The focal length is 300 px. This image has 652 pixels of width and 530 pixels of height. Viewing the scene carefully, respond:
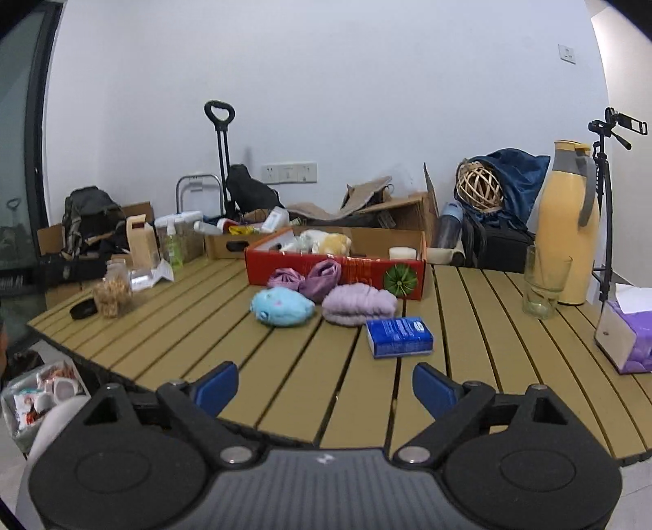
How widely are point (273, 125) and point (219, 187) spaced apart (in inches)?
15.09

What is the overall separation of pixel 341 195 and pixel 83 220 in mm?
1376

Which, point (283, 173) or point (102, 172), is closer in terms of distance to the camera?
point (283, 173)

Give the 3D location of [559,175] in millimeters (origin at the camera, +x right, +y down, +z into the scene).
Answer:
(436, -224, 414)

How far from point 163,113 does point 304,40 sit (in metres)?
0.83

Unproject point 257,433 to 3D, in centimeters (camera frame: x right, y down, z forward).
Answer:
(-6.3, 12.5, 24.8)

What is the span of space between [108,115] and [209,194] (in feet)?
3.43

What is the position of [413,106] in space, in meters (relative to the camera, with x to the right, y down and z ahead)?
(0.343, -0.751, 1.009)

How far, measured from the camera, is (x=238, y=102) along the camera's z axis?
45.62 inches

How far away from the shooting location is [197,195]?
1392 millimetres

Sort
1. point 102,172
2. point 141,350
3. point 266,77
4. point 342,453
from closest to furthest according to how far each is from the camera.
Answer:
point 342,453
point 141,350
point 266,77
point 102,172

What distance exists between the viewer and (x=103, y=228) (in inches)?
52.60

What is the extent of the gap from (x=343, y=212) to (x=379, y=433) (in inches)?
26.37

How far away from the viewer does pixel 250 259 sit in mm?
554

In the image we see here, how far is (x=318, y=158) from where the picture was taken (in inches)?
46.89

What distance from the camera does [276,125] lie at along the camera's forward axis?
117.4cm

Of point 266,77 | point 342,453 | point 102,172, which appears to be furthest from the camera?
point 102,172

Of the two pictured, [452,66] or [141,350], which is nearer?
[141,350]

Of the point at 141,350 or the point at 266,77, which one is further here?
the point at 266,77

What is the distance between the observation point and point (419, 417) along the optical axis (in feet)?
0.86

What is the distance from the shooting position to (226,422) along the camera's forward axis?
25.8cm

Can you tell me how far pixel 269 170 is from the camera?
4.140 ft

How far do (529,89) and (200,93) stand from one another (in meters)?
1.52
